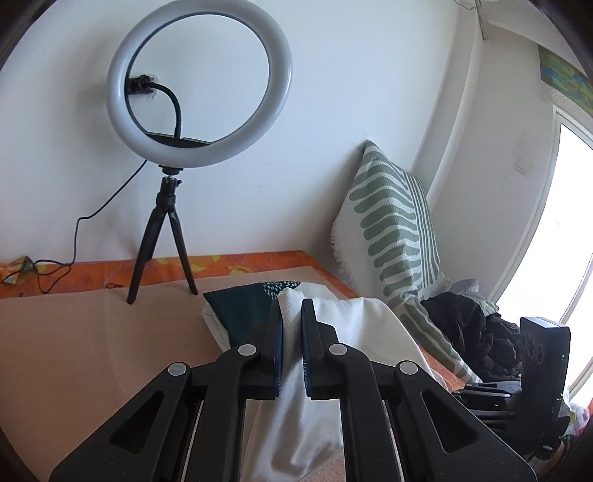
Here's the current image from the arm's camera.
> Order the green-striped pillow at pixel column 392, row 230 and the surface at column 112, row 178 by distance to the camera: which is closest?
I'd say the surface at column 112, row 178.
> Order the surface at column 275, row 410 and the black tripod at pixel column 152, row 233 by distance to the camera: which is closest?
I'd say the surface at column 275, row 410.
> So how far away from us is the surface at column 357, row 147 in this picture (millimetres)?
658 millimetres from the camera.
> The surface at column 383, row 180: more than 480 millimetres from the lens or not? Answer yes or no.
Yes
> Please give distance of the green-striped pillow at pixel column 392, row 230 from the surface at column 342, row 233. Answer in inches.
I get 6.2 inches.
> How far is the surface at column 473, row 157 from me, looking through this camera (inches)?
That's 38.5 inches.
